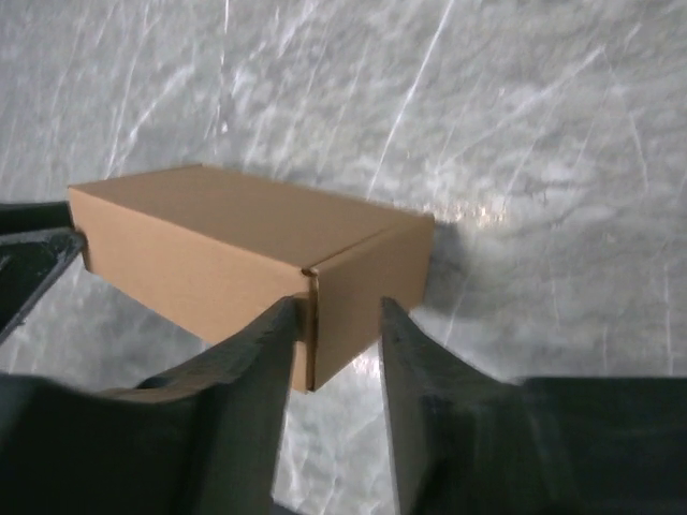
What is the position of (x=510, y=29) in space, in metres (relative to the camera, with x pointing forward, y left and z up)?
(0.212, -0.080, 0.114)

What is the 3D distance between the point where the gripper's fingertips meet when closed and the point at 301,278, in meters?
0.017

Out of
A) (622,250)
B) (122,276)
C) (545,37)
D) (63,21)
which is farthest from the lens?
(63,21)

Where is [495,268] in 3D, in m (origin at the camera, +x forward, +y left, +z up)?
(0.209, -0.071, -0.007)

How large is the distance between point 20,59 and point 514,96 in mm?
596

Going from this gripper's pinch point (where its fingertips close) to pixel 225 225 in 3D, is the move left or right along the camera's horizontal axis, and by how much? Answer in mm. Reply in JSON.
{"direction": "left", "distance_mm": 50}

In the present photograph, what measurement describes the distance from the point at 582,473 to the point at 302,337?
4.87 inches

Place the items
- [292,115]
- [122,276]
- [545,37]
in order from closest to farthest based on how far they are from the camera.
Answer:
[545,37], [122,276], [292,115]

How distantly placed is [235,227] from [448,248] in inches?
4.29

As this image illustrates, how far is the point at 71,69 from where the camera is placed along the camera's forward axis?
0.446 m

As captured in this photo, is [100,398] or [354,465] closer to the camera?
[100,398]

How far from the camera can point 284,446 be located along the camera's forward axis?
0.892ft

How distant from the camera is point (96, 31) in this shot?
0.424 meters

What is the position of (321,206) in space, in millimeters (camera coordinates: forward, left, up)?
(218, 16, 25)

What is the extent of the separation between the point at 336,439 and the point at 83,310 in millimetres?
304

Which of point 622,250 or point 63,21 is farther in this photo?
point 63,21

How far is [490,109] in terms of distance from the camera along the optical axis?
0.215 metres

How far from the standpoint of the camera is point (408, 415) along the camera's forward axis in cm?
7.8

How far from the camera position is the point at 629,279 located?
180 mm

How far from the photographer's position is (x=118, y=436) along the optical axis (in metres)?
0.045

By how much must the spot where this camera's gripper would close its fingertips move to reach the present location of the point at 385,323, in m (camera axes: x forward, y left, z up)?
(-0.023, -0.016, -0.002)

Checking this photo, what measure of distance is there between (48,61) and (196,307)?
0.465 meters

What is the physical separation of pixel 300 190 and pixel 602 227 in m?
0.156

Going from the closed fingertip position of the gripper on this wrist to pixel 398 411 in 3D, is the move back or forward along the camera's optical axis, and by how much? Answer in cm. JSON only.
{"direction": "back", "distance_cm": 5.7}

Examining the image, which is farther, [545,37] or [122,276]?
[122,276]

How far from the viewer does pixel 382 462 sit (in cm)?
23.6

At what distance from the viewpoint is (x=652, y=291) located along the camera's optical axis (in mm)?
176
